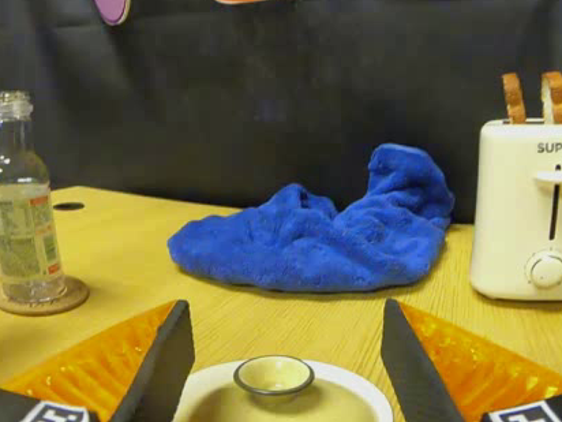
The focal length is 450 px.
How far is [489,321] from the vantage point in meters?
0.33

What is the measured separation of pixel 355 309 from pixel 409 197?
26.2 cm

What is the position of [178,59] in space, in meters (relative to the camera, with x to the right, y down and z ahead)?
(-0.169, -0.269, 0.647)

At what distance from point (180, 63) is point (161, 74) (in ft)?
0.14

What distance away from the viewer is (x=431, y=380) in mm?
103

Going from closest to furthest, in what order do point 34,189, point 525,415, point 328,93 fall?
1. point 525,415
2. point 34,189
3. point 328,93

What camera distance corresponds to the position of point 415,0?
485 millimetres

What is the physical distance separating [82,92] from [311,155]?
452 millimetres

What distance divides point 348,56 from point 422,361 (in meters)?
0.52

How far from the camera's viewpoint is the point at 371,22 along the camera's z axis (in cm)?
51.7

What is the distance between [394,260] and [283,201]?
0.28 m

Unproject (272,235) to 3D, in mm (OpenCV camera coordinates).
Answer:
(-10, 33, 512)

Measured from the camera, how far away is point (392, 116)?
56.7 centimetres

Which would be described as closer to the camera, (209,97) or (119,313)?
(119,313)

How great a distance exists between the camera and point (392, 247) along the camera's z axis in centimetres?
47.1

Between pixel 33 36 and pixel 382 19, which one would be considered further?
pixel 33 36

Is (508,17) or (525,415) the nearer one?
(525,415)

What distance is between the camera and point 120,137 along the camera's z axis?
2.434 feet

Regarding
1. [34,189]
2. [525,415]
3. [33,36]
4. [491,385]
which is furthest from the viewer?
[33,36]

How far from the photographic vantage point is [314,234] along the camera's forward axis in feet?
1.48

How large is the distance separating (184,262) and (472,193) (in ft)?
1.31

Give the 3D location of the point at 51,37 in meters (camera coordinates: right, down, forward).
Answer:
(-0.457, -0.356, 0.706)

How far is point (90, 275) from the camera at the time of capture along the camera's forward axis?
42.5 centimetres
